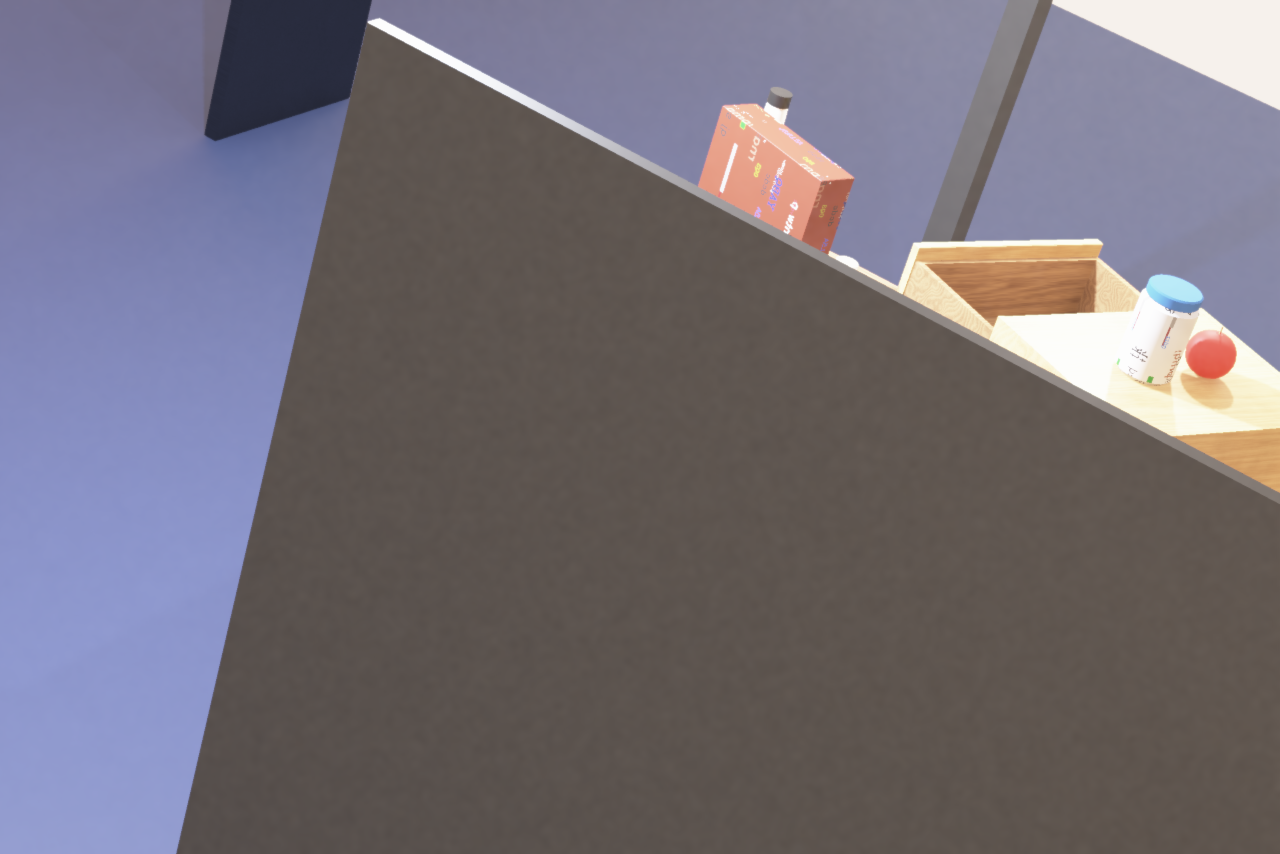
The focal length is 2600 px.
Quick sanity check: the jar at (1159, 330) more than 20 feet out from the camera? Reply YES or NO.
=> NO.
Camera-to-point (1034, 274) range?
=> 11.1 feet.
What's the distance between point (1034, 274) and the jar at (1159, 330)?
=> 1.2 feet.
